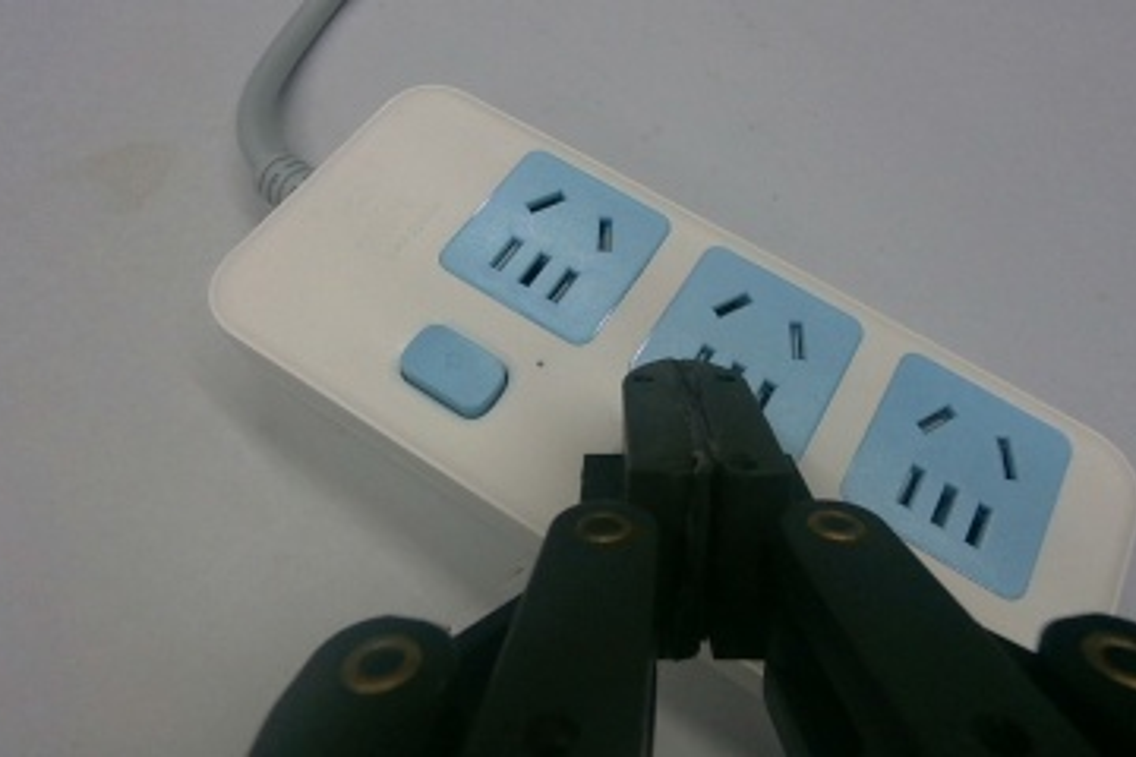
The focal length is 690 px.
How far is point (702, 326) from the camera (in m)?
0.13
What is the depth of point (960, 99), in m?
0.20
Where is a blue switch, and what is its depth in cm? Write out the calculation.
Location: (455, 373)
Edge pixels: (411, 345), (497, 396)
Span in pixels = √((497 − 411)² + (396 − 345)²) = 100 px
Actual span ≈ 1.8 cm
Depth = focal length × actual span / span in pixels = 690 × 1.8 / 100 = 12.4 cm
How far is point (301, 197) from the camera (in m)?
0.13
